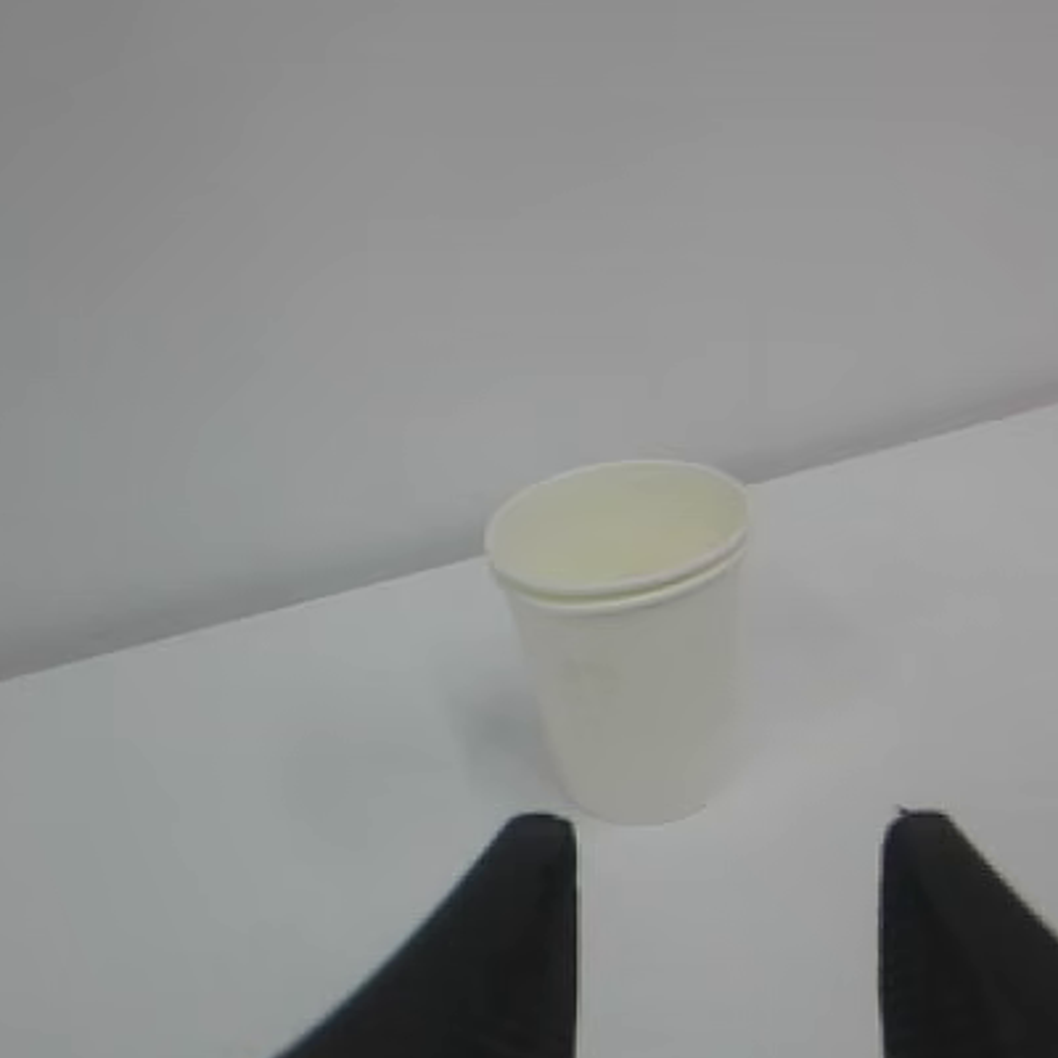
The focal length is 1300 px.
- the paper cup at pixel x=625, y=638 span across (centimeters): 6.0
